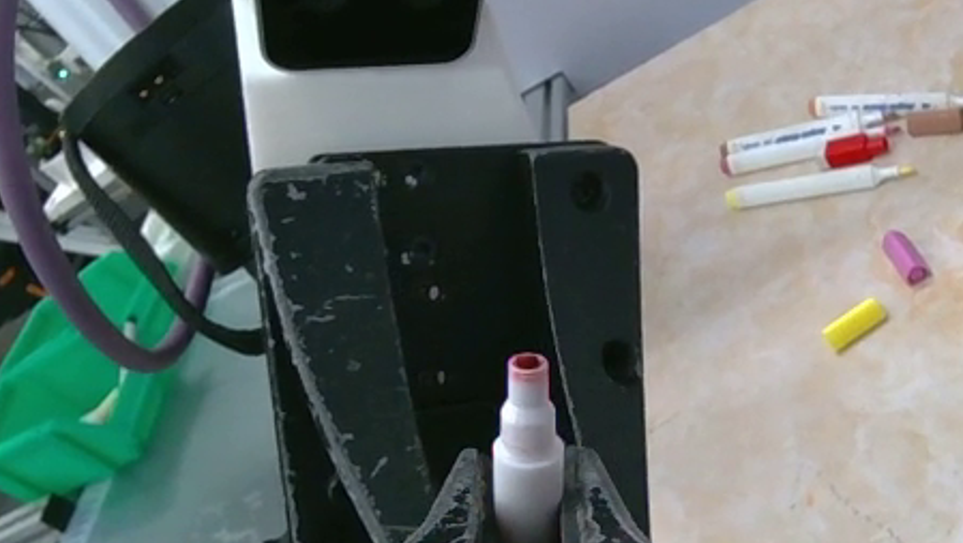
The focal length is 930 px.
Operator: Imagine wiping the image blank with a sideways stroke beginning at the right border. Does the yellow cap at (863,318) vanish ahead of the centre point?
Robot: Yes
Operator: Taking x to grow rightward, would the offset dx = x_object - x_centre for the white pen at (850,179) be negative or positive?
Robot: Positive
Operator: From the wrist camera's view, on which side of the gripper, right or left, could another object sit while sharing the white pen at (850,179)'s side?
Robot: Right
Operator: A person stands in front of the camera, facing it. Which of their hands, left or right, is farther from the yellow cap at (863,318)?
Robot: Right
